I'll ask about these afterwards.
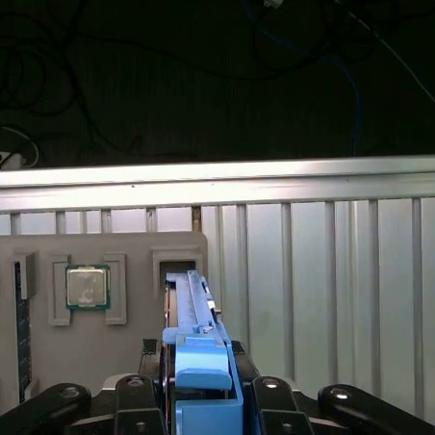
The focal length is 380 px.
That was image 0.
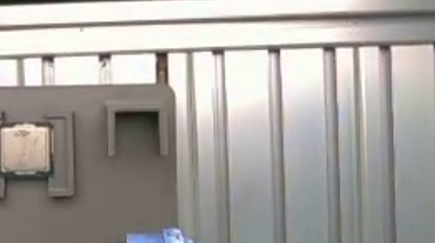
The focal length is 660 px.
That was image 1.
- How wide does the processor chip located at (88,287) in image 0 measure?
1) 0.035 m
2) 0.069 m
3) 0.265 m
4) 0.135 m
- 1
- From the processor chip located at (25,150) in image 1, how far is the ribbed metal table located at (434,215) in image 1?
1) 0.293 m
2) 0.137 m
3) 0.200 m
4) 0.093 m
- 1
